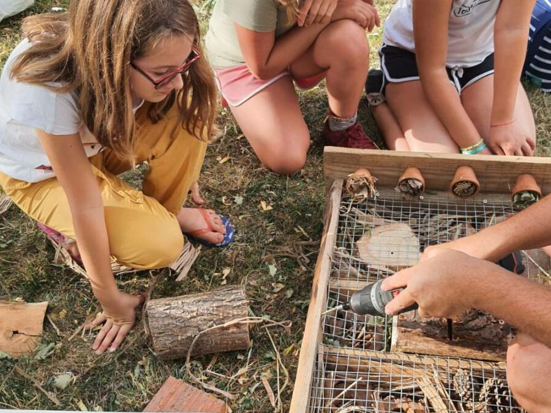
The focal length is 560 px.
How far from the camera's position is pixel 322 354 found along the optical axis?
1.88 m

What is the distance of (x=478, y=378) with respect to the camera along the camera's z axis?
6.24 ft

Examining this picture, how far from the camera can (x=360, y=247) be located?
7.25 feet

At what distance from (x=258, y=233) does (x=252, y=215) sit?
114 mm

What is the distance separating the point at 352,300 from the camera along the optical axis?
1824 millimetres

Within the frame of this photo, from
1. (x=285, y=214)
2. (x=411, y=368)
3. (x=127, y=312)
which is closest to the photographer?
(x=411, y=368)

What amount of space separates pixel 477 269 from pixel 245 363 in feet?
3.48

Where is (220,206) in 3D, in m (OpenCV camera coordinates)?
(-0.27, 0.00, 2.72)

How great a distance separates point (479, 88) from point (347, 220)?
1.07 meters

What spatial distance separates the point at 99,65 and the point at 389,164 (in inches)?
46.1

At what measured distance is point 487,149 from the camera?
2590 mm

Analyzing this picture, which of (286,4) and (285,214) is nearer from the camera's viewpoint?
(286,4)

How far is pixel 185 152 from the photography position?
229 centimetres

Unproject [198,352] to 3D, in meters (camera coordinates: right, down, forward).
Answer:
(-0.29, 0.55, 2.13)

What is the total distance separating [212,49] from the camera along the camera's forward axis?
9.12 feet

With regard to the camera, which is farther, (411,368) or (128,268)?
(128,268)

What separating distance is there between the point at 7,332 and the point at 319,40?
1.78 metres

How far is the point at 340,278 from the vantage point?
2177 millimetres

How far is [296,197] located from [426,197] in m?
0.65

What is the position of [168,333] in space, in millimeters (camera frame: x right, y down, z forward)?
(-389, 459, 2055)

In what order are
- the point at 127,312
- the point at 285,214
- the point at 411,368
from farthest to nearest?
the point at 285,214
the point at 127,312
the point at 411,368

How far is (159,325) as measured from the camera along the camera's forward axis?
205 cm

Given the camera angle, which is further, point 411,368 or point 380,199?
point 380,199
